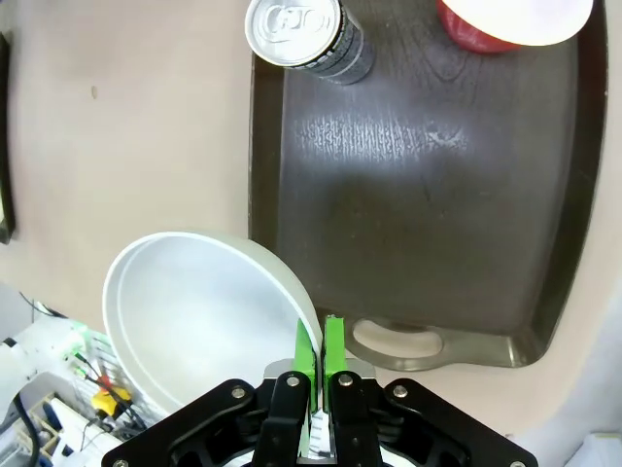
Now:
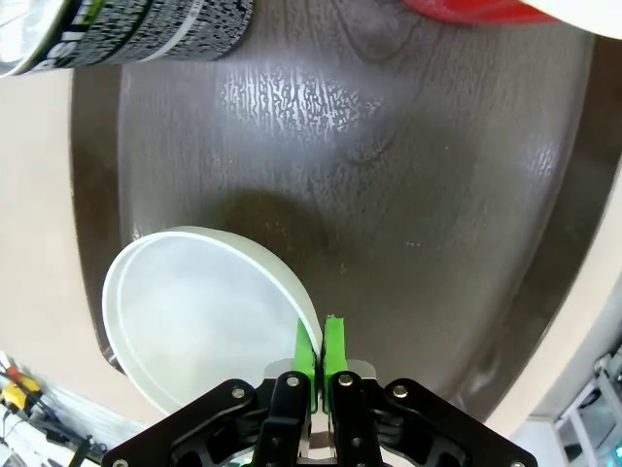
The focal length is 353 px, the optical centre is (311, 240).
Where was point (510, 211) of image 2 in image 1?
[541, 166]
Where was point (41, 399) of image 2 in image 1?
[131, 407]
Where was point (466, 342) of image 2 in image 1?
[529, 269]
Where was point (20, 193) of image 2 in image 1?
[182, 182]
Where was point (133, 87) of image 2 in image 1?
[295, 100]
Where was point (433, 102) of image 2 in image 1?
[483, 101]
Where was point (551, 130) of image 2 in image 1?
[557, 110]
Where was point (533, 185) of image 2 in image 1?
[552, 147]
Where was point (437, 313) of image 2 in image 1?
[505, 245]
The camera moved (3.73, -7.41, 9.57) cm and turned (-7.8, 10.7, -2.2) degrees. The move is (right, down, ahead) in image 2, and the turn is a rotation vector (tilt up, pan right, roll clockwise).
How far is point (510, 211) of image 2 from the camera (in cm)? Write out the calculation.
Match in image 1: (541, 166)
Lens distortion: too large to triangulate
Depth ≈ 16.9 cm
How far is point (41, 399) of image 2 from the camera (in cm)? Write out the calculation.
Match in image 1: (131, 407)
Lens distortion: too large to triangulate
Depth ≈ 62.0 cm
